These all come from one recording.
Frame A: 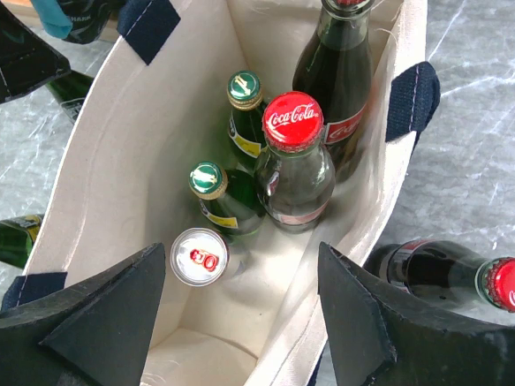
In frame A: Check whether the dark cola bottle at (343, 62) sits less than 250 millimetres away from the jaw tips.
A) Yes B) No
A
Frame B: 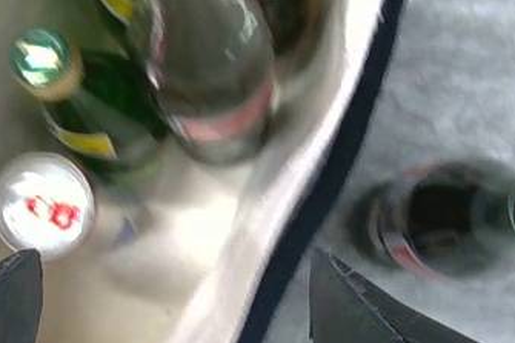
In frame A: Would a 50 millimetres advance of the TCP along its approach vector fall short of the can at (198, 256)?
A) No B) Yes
B
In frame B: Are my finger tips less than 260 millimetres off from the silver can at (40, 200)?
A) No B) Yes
B
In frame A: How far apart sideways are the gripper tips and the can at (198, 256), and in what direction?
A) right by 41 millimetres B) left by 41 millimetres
B
